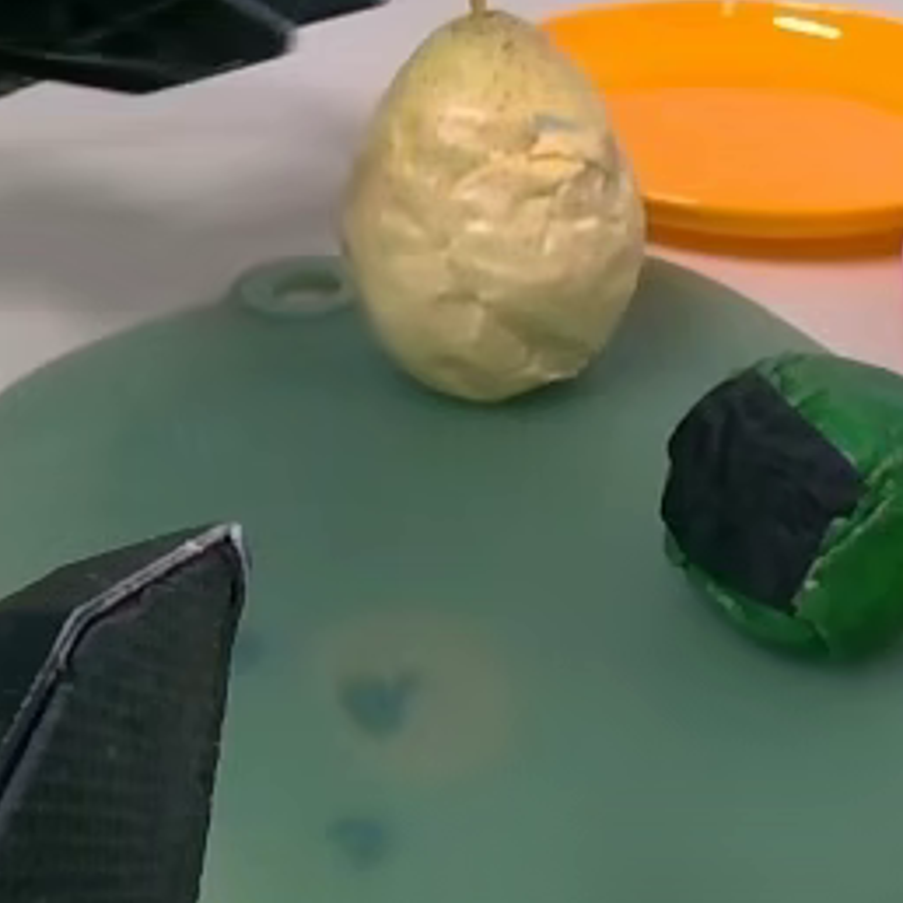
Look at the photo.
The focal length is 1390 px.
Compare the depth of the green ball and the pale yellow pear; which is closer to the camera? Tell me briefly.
The green ball is nearer.
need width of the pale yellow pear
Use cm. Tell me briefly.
Roughly 6.8 centimeters.
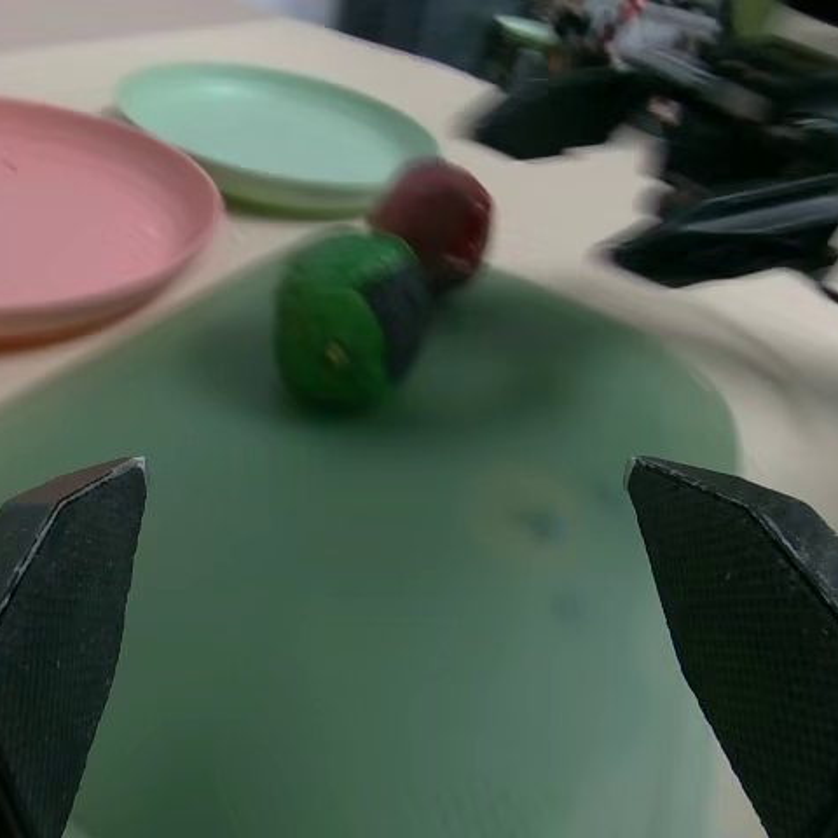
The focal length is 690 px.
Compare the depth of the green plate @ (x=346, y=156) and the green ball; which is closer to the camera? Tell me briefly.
The green ball is nearer.
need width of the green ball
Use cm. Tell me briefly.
Roughly 5.1 centimeters.
